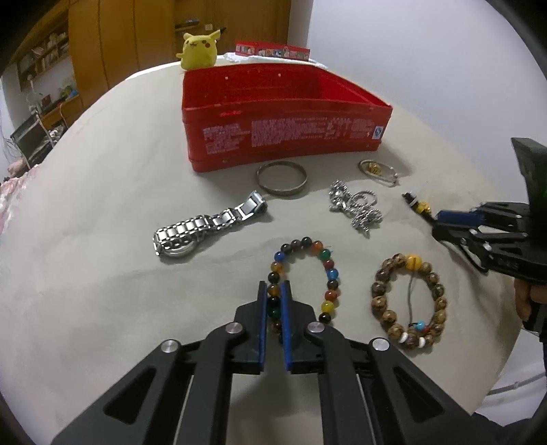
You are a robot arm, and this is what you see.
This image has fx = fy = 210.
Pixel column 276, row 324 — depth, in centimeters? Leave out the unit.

11.3

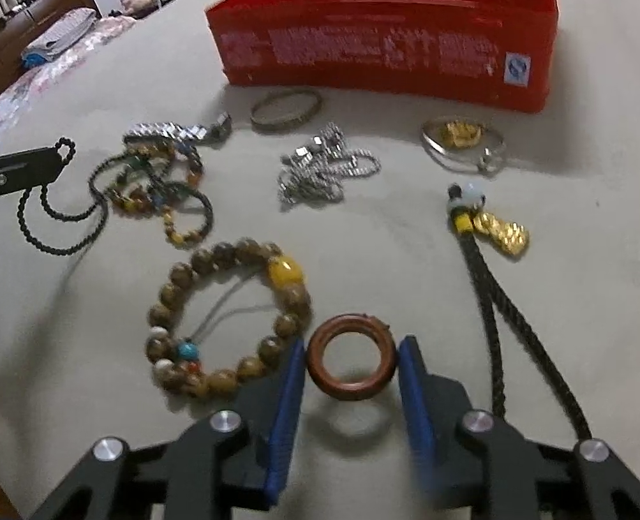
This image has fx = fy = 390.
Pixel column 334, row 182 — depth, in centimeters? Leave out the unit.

19.3

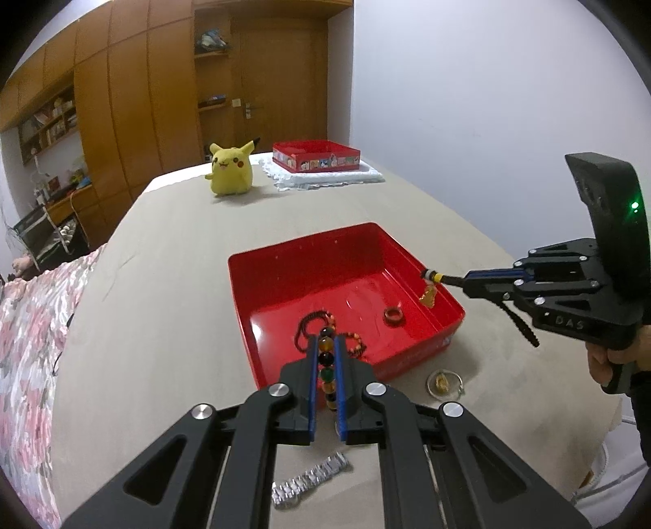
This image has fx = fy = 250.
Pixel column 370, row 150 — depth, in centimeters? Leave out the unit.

186.8

